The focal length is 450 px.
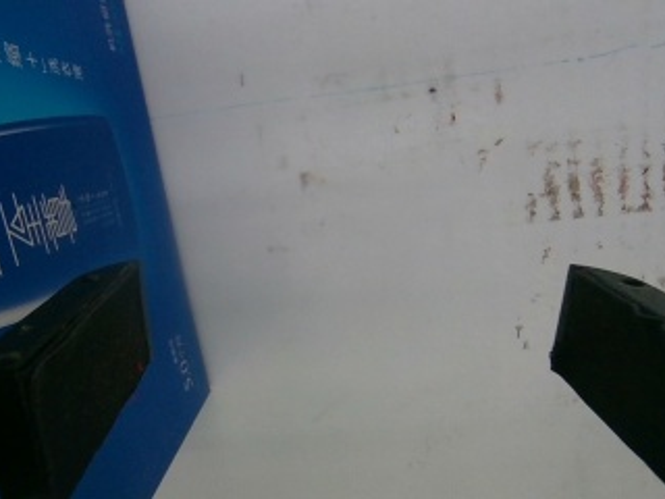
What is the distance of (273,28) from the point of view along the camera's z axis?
0.715 feet

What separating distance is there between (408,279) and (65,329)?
0.654ft

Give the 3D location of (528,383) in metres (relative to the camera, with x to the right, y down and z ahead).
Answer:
(0.112, 0.077, 0.264)

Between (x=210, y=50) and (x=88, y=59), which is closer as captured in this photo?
(x=88, y=59)

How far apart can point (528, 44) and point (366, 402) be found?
8.16 inches

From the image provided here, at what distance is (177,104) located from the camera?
0.227 m

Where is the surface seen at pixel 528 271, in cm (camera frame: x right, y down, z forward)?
(10.4, 1.2, 24.7)

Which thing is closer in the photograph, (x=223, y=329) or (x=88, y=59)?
(x=88, y=59)

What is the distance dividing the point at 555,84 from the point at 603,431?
0.198 meters

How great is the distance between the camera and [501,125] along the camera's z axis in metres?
0.228

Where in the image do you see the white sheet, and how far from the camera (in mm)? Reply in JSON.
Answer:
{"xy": [383, 258], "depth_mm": 246}

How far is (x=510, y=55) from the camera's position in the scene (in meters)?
0.220

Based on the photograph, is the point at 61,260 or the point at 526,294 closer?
the point at 61,260

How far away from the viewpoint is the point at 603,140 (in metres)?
0.229

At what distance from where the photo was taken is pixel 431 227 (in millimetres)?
242

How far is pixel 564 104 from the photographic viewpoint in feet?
0.739

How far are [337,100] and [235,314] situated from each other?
12.9cm

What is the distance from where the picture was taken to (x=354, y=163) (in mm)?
234
